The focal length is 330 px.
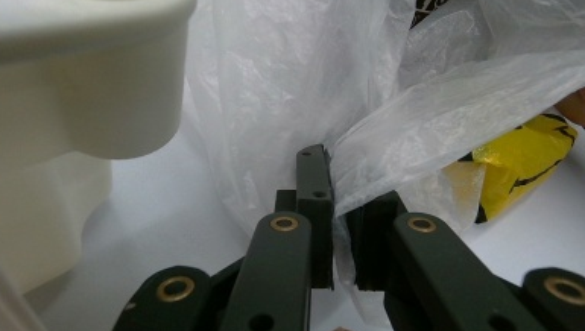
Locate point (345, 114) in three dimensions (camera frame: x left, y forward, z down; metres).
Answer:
(-0.019, 0.117, -0.018)

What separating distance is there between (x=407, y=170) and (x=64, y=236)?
0.086 m

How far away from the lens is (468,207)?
0.130 m

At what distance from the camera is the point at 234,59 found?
120 mm

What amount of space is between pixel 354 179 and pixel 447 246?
0.097 feet

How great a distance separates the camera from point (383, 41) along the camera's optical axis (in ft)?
0.427

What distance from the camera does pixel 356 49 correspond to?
12.3 cm

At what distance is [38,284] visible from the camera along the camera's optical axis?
0.085 meters

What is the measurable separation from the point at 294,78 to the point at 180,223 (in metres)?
0.063

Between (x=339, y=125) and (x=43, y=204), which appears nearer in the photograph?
(x=43, y=204)

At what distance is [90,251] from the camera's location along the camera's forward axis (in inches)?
3.74

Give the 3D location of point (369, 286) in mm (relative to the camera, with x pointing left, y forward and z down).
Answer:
(-20, 82, 30)

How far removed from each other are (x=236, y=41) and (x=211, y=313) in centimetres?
9.5

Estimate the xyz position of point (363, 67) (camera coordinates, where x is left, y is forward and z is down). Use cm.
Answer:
(-2.7, 12.3, -3.7)

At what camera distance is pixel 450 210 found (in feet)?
0.417

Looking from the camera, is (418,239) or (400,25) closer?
(418,239)

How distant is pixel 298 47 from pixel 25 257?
103 mm

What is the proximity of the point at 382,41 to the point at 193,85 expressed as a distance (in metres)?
0.075

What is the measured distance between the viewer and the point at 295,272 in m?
0.058

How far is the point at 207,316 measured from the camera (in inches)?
2.20

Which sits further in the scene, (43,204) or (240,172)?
(240,172)
